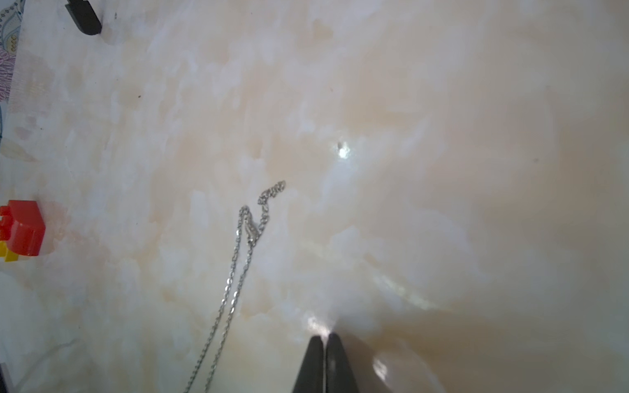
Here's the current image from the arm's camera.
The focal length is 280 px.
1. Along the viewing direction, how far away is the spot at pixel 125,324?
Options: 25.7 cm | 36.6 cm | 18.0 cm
18.0 cm
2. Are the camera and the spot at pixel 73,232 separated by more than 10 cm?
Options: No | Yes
Yes
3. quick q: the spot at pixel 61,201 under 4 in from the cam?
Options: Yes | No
No
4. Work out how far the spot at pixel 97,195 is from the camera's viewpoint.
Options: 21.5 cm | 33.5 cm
21.5 cm
